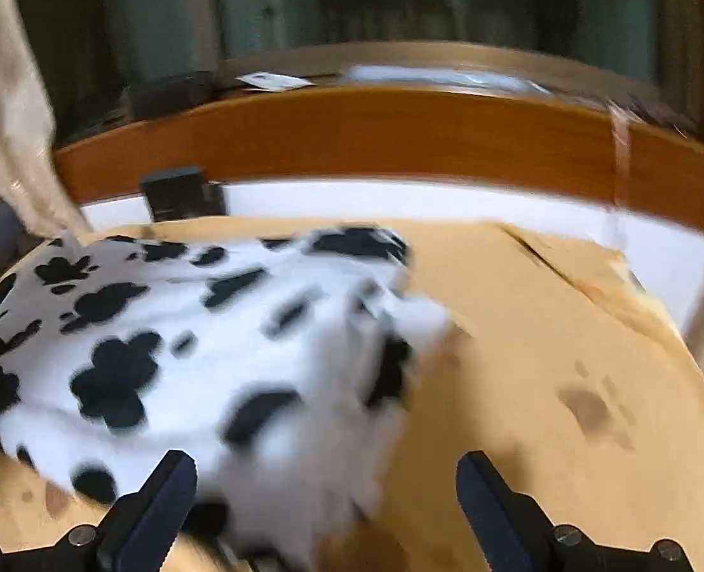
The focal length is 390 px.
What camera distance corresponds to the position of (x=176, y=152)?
19.28 inches

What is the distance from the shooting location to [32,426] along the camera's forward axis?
6.51 inches

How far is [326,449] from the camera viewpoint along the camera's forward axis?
16.7 cm

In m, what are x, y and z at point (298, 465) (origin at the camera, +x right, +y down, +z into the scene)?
(-0.023, 0.078, 0.157)

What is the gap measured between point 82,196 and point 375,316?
24.09 inches

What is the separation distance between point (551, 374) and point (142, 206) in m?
0.588

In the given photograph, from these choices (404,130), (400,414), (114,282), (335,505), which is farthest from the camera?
(404,130)

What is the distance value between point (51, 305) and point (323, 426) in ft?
0.959

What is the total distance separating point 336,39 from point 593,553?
0.592 meters

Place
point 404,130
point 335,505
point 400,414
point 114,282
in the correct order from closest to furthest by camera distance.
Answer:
point 335,505 → point 400,414 → point 114,282 → point 404,130

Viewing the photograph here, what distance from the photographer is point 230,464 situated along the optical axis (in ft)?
0.504

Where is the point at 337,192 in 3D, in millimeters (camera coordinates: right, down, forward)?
(-17, -117, 482)

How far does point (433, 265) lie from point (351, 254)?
112mm

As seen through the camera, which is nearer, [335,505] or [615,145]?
[335,505]

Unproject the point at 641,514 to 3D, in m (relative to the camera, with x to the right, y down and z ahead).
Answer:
(0.160, 0.112, 0.141)

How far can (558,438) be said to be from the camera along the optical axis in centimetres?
19.4

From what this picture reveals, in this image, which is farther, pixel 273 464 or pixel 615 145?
pixel 615 145

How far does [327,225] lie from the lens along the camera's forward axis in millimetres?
475

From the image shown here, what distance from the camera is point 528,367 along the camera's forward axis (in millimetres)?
246

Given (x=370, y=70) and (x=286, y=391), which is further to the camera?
(x=370, y=70)

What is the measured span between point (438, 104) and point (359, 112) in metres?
0.088

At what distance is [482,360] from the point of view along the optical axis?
255mm

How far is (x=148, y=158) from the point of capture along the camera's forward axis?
501mm
